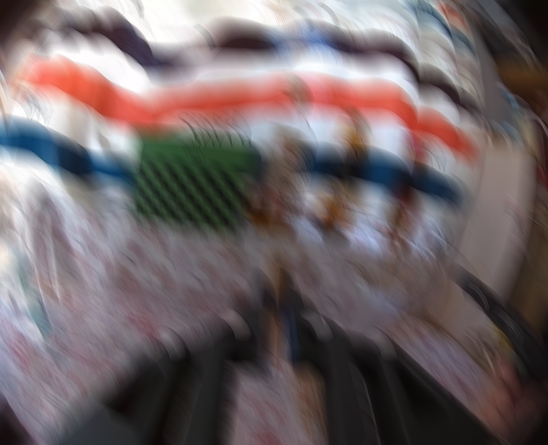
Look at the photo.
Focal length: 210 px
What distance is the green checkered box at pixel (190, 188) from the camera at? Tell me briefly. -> Looks like 26.7 cm.
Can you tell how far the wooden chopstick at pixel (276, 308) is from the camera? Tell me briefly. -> About 10.5 cm.
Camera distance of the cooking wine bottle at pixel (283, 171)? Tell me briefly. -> 31.5 cm, roughly.
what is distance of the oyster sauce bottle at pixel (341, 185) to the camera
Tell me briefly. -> 36.2 cm.
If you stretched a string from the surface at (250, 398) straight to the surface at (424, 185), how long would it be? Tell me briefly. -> Just about 52.6 cm.
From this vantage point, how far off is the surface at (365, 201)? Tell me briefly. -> Around 36.2 cm.
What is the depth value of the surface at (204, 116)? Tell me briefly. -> Close to 34.5 cm.
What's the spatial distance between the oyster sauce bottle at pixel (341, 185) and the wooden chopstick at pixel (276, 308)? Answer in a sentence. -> My estimate is 30.9 cm.
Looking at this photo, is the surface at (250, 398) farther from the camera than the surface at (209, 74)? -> nope
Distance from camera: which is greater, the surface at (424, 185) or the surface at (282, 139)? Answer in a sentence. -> I'd go with the surface at (424, 185).
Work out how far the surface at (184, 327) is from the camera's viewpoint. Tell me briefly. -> 27.5 cm.
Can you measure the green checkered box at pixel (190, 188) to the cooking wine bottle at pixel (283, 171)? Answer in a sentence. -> I get 14.0 cm.
